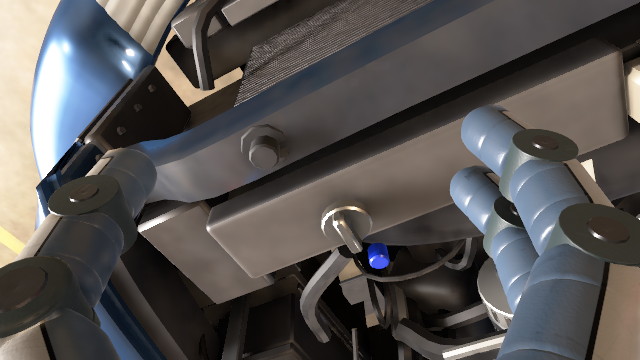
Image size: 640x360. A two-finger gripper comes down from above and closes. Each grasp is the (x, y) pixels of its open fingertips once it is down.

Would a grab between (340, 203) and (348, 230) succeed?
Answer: No

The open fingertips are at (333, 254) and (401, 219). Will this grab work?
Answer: No

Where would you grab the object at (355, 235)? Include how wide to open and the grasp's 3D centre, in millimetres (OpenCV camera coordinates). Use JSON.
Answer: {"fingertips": [[310, 221], [379, 213]], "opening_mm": 72, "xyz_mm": [26, 38, 431]}

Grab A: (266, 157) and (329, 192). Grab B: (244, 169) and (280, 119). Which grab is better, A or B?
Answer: B

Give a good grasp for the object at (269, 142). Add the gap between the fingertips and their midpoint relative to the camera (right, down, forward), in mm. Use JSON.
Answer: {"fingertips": [[253, 173], [282, 121]], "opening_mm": 65, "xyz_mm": [-48, -29, 384]}

